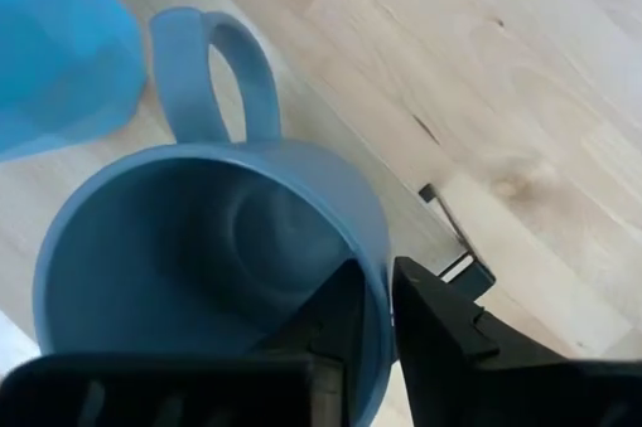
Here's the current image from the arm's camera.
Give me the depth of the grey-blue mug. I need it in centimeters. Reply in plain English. It's about 14.0 centimeters away.
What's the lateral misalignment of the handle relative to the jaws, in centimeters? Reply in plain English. Roughly 4.3 centimeters to the left for the handle.
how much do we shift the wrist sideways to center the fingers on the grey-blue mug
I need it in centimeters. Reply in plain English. My estimate is 5.7 centimeters to the left.
